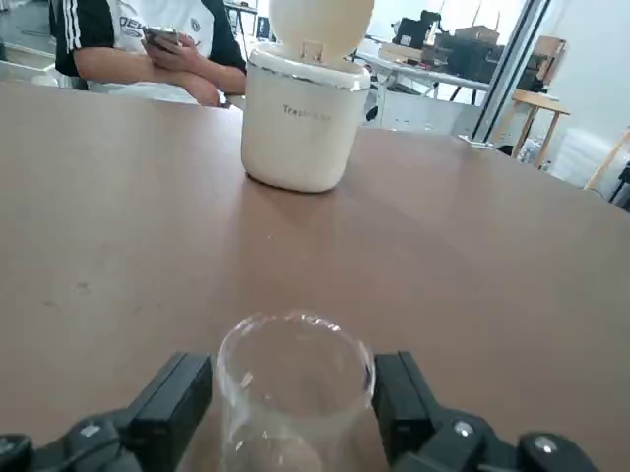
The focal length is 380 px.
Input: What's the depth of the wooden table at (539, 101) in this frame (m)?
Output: 2.378 metres.
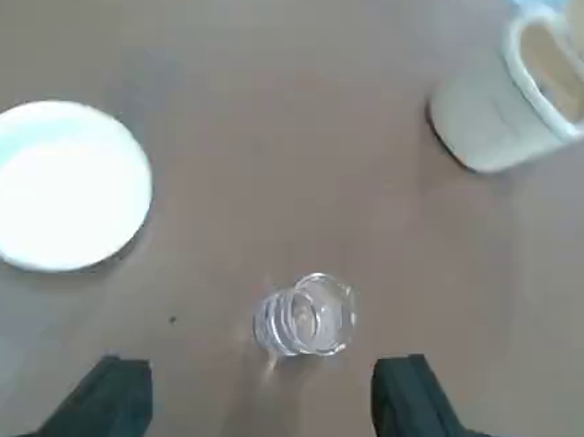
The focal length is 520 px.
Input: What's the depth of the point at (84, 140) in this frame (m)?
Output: 0.387 metres.
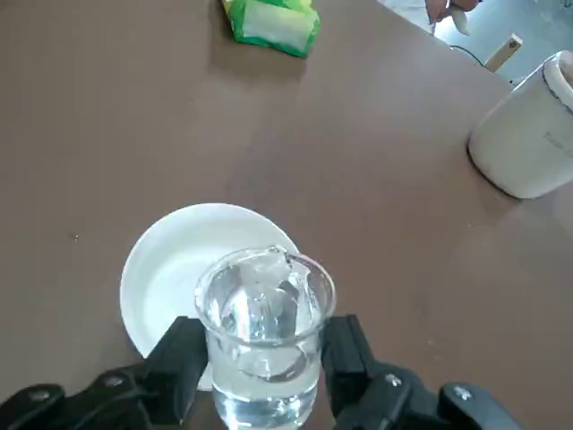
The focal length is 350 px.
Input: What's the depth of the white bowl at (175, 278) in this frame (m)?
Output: 0.249 metres.
